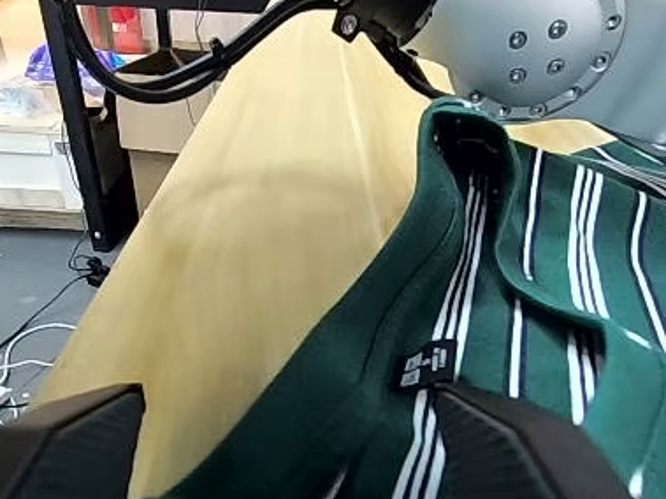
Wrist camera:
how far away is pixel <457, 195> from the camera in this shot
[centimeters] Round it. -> 21 centimeters
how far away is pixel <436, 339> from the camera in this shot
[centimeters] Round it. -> 15 centimeters
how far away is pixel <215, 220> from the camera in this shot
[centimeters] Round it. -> 22 centimeters
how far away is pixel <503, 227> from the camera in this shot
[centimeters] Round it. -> 21 centimeters
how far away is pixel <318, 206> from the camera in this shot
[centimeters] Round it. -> 23 centimeters
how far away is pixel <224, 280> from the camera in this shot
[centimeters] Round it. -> 19 centimeters
